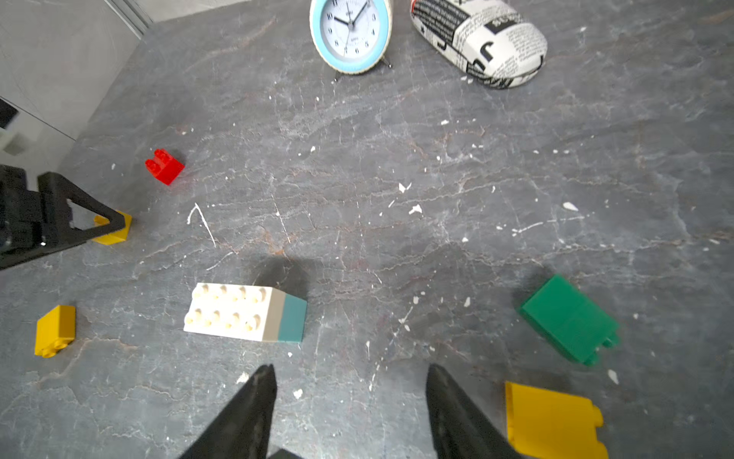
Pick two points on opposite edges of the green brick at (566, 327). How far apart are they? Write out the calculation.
Physical span ~ 3.4 cm
Edge pixels: (552, 343), (591, 301)
Span in pixels = sqrt((591 - 552)**2 + (343 - 301)**2) = 57 px
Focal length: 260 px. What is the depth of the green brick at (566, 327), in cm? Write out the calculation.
Depth = focal length * physical span / span in pixels = 260 * 3.4 / 57 = 15.5 cm
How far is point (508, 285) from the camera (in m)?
0.184
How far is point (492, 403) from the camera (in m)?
0.163
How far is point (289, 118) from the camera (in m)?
0.311
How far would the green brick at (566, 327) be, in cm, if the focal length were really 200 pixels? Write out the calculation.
Depth = focal length * physical span / span in pixels = 200 * 3.4 / 57 = 11.9 cm
